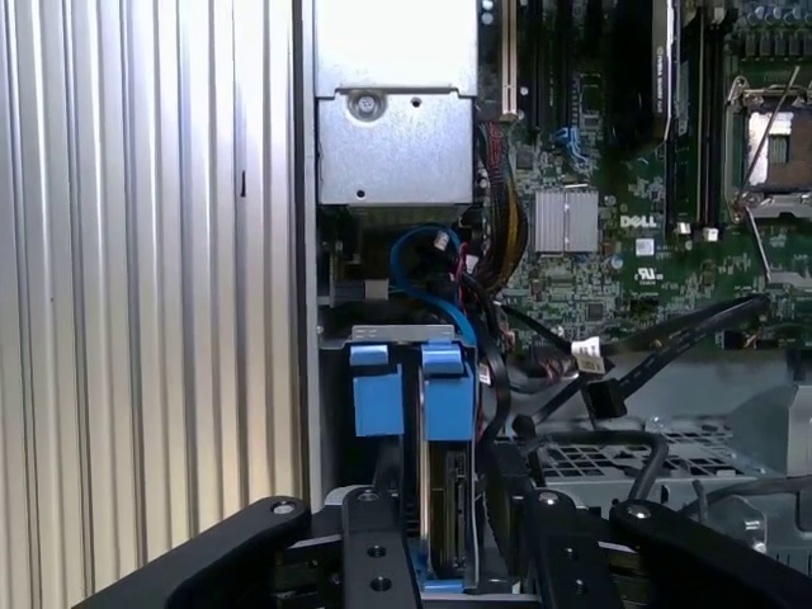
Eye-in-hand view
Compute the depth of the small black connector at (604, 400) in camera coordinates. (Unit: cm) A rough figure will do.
18 cm
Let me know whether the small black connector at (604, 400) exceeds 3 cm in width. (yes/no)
No
